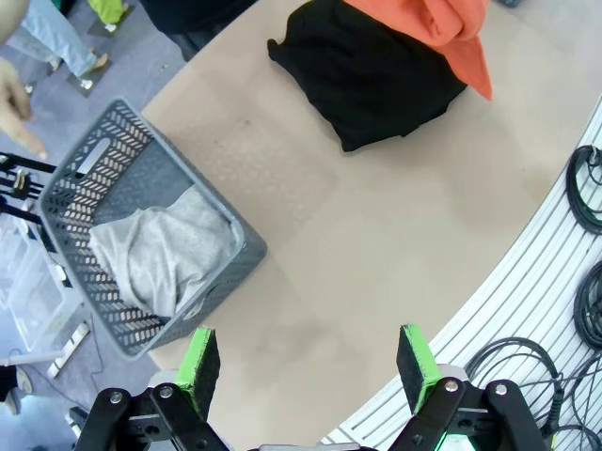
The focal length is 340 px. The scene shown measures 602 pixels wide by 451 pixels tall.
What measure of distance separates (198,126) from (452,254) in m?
0.433

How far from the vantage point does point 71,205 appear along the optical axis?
1.569 feet

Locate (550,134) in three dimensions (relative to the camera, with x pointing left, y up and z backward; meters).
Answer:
(-0.391, 0.144, -0.415)

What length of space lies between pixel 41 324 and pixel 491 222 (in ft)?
7.239

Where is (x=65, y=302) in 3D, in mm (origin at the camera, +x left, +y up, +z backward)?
(1205, -388, -1418)

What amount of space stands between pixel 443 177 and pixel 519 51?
0.293 metres

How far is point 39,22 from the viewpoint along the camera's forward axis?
113.3cm

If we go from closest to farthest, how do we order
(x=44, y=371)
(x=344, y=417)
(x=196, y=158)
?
(x=344, y=417)
(x=196, y=158)
(x=44, y=371)

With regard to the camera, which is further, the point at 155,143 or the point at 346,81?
the point at 155,143

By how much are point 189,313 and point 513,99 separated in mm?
559

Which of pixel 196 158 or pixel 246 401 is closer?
pixel 246 401

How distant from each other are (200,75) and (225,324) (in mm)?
416

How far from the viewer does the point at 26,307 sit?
1578 mm

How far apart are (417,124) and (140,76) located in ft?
5.957

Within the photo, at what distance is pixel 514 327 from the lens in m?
0.516

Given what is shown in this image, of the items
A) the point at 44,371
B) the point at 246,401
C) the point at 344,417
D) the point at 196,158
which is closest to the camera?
the point at 344,417

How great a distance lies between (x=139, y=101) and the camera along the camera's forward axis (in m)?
1.648

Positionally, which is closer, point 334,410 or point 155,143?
point 334,410

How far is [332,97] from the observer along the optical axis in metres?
0.426

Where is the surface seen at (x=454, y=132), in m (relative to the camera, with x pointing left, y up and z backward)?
(-0.223, 0.137, -0.445)

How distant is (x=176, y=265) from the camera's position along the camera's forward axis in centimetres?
36.6

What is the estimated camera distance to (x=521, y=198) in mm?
414

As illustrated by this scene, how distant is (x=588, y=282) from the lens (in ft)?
1.574
